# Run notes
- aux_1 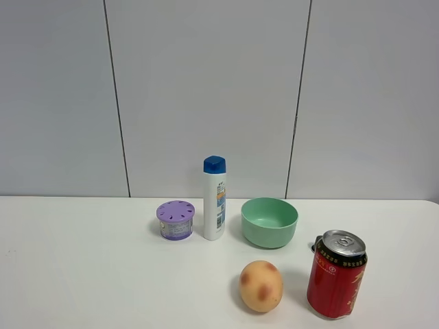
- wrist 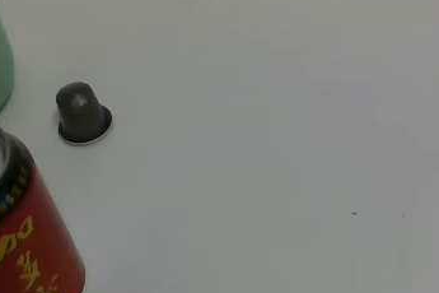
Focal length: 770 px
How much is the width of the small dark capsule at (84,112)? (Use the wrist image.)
1.3 in
